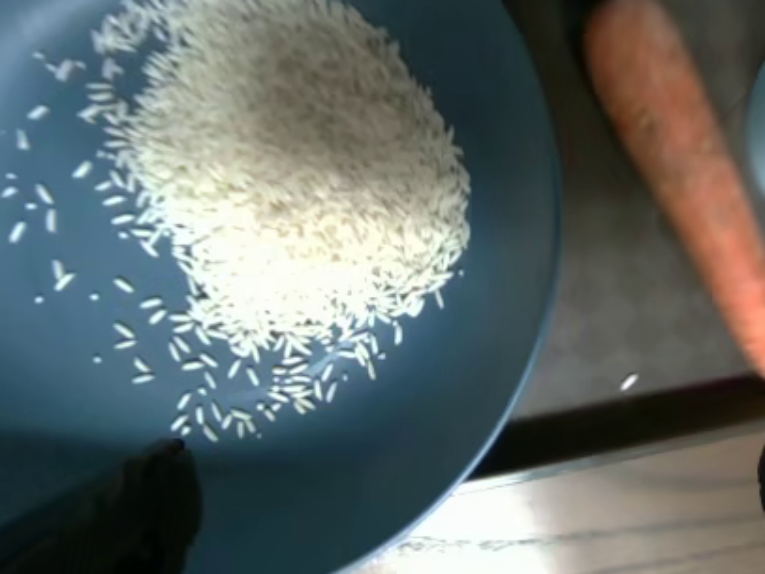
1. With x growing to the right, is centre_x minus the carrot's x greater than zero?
no
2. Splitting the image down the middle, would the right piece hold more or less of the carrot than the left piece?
more
